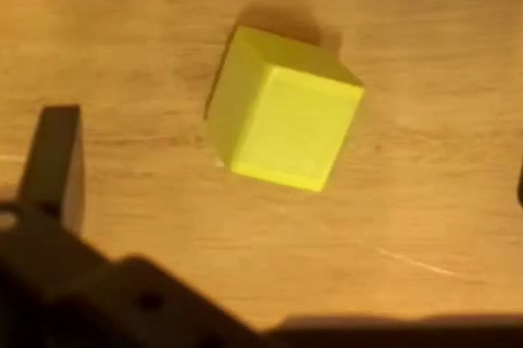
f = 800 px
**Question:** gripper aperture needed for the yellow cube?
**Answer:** 4.1 centimetres

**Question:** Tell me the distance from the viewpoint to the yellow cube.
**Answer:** 21.5 centimetres

